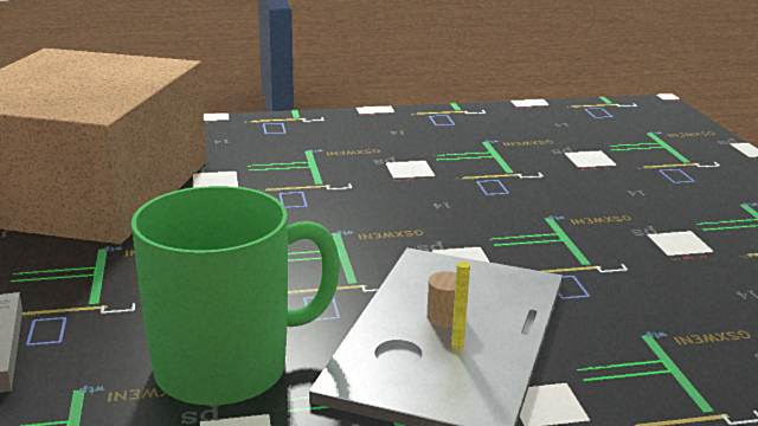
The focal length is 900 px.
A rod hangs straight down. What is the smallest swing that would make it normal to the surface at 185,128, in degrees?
90

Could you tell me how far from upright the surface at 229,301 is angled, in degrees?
1

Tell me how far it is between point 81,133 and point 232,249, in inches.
8.9

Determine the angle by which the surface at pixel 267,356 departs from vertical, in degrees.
3

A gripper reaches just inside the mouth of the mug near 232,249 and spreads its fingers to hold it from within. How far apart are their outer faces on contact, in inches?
3.0

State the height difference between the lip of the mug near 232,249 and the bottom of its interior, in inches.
3.4

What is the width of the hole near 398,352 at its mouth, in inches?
1.1

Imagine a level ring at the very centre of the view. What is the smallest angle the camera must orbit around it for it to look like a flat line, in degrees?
26

